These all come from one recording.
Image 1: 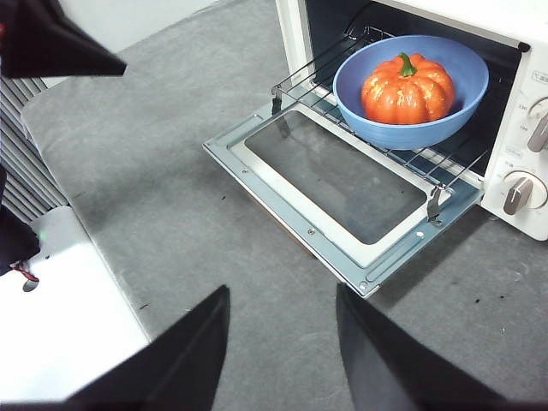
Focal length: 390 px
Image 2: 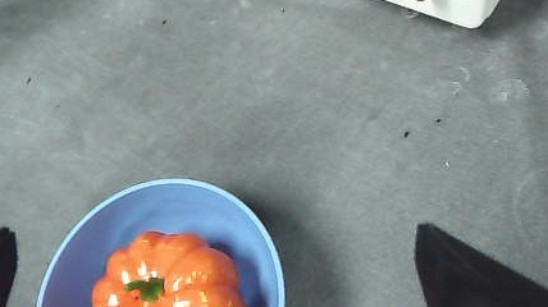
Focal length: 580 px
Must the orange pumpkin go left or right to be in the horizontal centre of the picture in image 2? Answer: right
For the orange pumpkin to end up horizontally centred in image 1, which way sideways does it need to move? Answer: left
